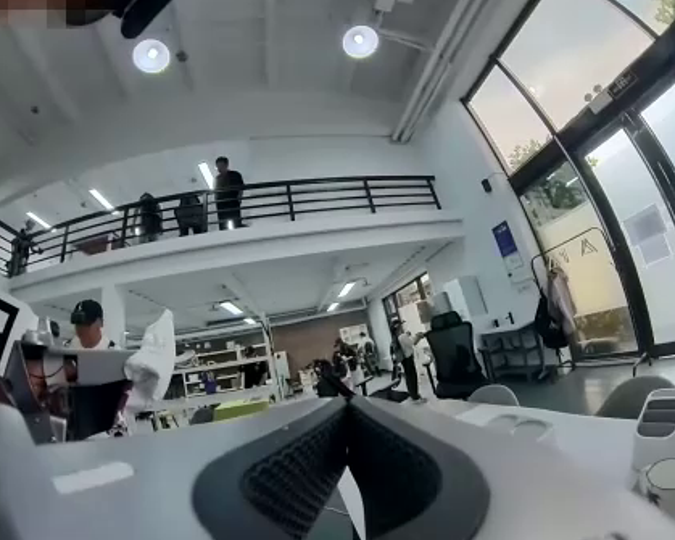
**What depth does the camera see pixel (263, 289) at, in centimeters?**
477.0

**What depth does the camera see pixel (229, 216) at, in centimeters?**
335.2

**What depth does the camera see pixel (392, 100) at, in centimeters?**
434.0

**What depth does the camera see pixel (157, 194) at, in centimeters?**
412.2

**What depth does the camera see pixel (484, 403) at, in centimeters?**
81.7

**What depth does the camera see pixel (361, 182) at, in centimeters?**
378.3

